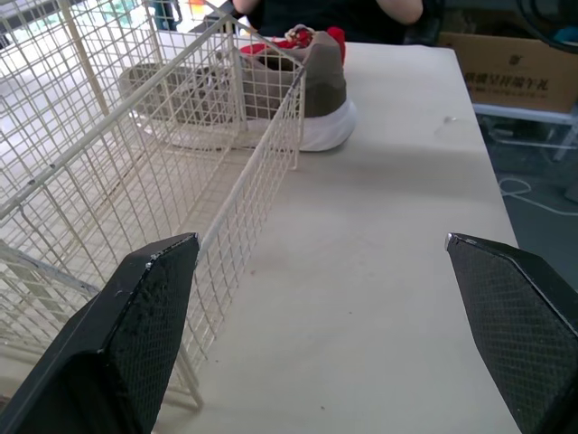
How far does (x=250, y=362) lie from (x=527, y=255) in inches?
7.09

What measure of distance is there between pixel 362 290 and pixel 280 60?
0.211 metres

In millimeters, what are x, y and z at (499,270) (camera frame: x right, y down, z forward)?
(42, 11, 73)

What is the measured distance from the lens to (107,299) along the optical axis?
64mm

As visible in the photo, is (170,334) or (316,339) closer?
(170,334)

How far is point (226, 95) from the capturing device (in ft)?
1.128

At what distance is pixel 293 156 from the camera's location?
1.156 ft

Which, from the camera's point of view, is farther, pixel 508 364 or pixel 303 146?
pixel 303 146

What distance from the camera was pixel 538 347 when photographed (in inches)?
2.56

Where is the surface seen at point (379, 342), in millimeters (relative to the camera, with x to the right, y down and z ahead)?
(54, 80, 225)

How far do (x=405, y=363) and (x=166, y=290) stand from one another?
18.3 centimetres

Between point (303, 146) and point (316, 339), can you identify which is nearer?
point (316, 339)

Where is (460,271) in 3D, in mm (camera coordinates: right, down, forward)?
(42, 14, 90)

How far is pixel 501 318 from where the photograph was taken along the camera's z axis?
0.075m

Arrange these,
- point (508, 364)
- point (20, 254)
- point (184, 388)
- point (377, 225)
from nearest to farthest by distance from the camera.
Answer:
1. point (508, 364)
2. point (20, 254)
3. point (184, 388)
4. point (377, 225)

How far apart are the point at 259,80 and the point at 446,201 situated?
0.202 meters

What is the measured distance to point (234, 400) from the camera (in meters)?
0.200

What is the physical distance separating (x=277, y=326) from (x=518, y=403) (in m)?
0.176

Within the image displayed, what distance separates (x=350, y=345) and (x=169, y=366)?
0.167 metres

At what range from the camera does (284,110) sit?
28.4 centimetres

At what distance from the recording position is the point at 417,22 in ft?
3.411

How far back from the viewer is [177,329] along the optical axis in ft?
0.269

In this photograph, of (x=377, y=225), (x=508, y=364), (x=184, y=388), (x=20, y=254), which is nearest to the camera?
(x=508, y=364)
